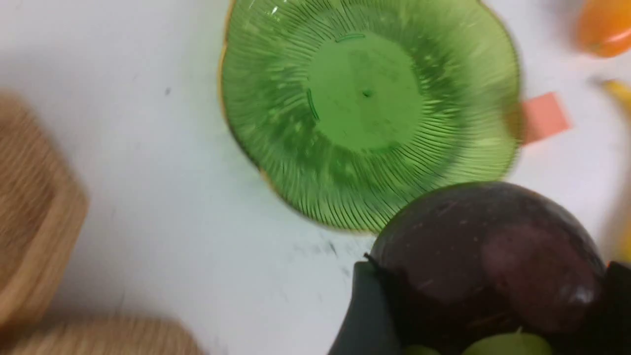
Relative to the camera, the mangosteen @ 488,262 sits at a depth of 9.9cm.
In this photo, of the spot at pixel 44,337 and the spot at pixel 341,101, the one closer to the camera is the spot at pixel 44,337.
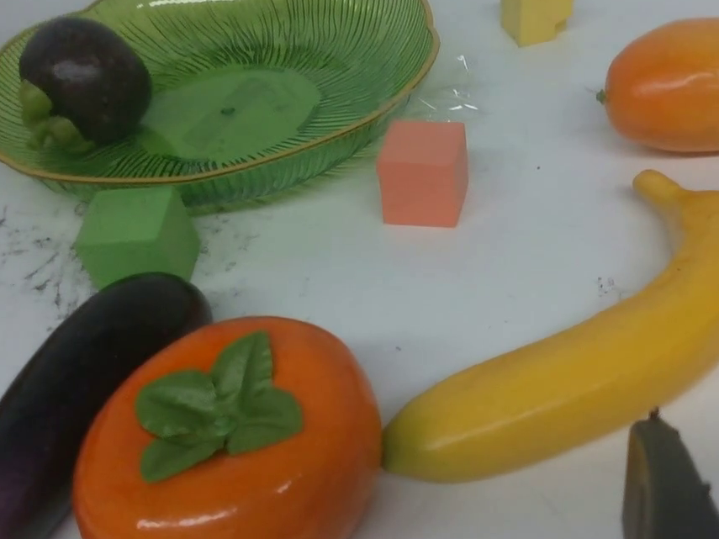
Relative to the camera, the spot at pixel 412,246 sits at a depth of 35.0cm.
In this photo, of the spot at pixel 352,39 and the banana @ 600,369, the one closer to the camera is the banana @ 600,369.
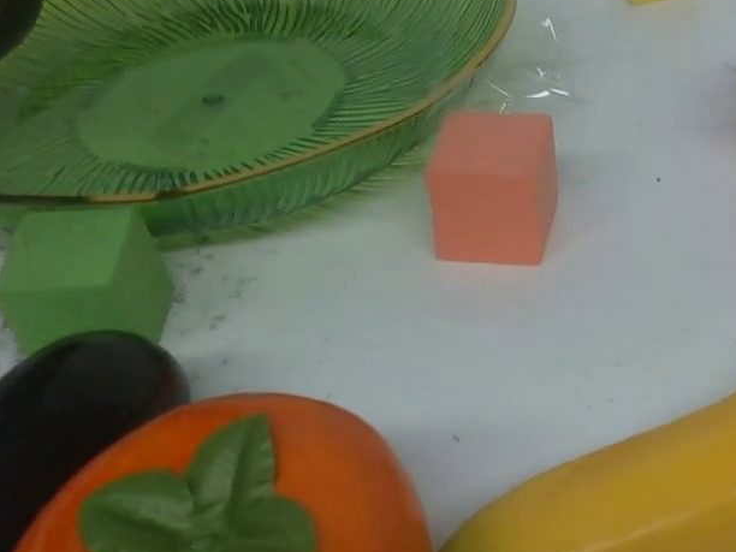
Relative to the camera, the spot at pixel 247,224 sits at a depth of 37.6cm.
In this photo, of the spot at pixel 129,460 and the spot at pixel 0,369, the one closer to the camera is the spot at pixel 129,460.
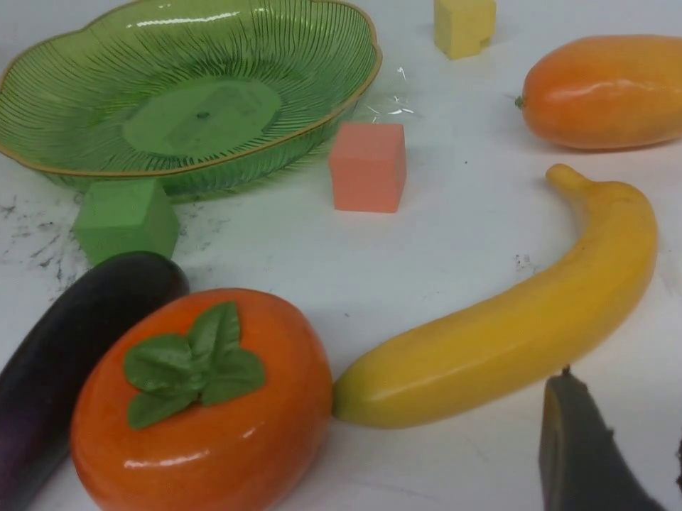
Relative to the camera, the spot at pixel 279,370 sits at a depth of 21.2cm.
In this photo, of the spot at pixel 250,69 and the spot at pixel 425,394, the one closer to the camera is the spot at pixel 425,394.
